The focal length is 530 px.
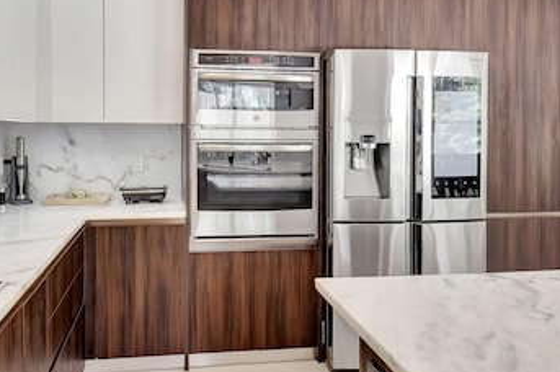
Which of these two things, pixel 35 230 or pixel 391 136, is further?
pixel 391 136

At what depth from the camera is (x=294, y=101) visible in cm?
291

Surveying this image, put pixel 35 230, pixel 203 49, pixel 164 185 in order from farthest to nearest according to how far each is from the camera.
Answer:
1. pixel 164 185
2. pixel 203 49
3. pixel 35 230

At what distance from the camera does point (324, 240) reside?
9.89 ft

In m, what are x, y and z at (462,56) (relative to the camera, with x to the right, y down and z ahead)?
(1.00, -0.72, 2.99)

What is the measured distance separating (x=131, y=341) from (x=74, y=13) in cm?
189

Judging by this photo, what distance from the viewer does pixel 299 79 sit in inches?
114

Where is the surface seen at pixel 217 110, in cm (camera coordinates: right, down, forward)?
(-34, -41, 280)

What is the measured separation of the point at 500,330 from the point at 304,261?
1965 millimetres

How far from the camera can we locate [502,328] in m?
1.11

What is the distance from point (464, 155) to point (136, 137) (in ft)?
6.52

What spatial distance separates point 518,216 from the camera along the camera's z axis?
3.33m

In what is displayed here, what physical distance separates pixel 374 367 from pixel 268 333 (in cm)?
190

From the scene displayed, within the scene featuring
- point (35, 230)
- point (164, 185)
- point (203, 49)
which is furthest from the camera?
point (164, 185)

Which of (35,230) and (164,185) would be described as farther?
(164,185)

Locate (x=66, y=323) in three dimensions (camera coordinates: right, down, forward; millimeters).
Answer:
(-929, 595, 2241)

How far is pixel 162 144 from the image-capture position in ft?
11.2

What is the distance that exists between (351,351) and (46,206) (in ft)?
6.28

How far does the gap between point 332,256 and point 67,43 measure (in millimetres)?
1927

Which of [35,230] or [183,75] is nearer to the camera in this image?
[35,230]

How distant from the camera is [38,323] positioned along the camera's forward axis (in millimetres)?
1699

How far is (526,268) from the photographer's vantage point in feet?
11.0

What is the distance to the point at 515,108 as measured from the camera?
3.29 meters
